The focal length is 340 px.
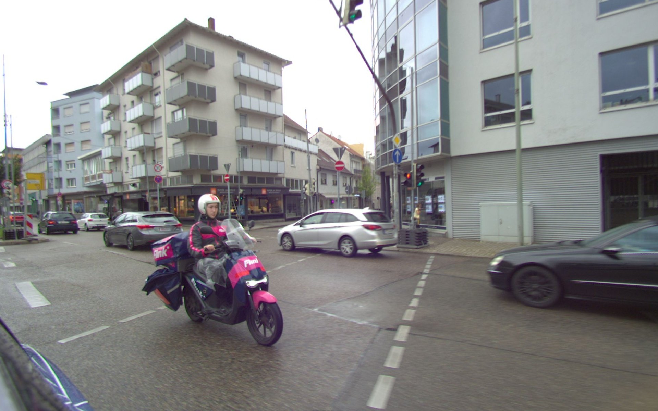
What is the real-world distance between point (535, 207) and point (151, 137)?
3223cm

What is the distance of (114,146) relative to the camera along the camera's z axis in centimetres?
4031

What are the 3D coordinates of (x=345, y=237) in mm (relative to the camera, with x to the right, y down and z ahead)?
(667, 997, 10532)

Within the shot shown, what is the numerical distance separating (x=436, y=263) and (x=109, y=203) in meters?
44.1

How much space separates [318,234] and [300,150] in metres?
28.5

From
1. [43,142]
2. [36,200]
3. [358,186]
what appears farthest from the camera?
[36,200]

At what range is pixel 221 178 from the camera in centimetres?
3043

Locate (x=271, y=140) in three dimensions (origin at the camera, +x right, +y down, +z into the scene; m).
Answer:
(-5.09, -5.95, 32.99)

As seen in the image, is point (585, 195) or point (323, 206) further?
point (323, 206)

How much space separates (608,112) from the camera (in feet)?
36.0

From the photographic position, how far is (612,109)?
35.9ft

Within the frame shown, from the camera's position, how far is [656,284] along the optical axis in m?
4.18

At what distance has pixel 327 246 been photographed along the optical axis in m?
11.0

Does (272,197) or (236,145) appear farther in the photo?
(272,197)

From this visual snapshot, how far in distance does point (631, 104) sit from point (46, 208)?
82.4 m

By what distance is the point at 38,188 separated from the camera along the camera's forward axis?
5876 centimetres

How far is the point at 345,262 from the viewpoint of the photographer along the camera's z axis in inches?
393

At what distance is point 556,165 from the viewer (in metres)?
12.0

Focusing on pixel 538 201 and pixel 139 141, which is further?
pixel 139 141

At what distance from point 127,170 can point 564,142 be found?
39.8 metres

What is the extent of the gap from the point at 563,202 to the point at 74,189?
209 ft

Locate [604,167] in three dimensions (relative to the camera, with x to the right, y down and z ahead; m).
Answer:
(9.39, -1.18, 11.45)

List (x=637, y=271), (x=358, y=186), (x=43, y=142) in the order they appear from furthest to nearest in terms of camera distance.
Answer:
(x=43, y=142)
(x=358, y=186)
(x=637, y=271)
